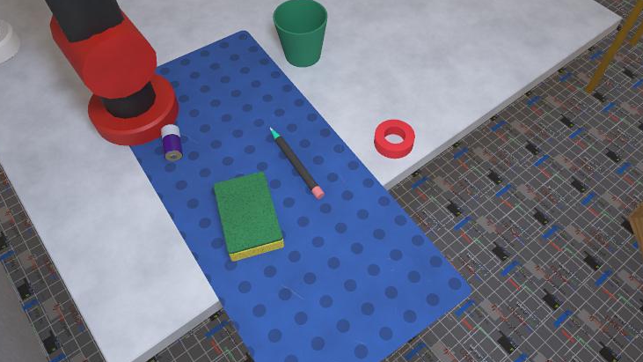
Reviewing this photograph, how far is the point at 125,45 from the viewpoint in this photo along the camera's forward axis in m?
0.648

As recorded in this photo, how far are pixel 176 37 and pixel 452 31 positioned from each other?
1.609 feet

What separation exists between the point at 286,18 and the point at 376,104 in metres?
0.208

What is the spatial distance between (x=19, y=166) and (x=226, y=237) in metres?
0.346

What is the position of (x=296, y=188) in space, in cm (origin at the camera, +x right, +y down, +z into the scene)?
(-3.5, 1.1, 72.8)

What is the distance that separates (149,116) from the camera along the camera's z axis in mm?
761

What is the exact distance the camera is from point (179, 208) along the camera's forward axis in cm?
71.5

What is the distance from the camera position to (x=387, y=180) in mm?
734

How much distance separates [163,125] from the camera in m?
0.771

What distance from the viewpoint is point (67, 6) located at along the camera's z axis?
1.948 feet

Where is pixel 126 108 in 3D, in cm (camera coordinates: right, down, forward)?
(-28.0, -10.4, 74.3)

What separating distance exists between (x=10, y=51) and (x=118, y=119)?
0.280 meters

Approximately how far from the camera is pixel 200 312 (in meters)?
0.636

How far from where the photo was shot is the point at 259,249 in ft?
2.174

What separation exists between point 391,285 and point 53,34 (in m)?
0.553

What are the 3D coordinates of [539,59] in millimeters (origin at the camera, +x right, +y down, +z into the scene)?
(376, -209, 862)

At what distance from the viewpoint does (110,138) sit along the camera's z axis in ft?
2.507
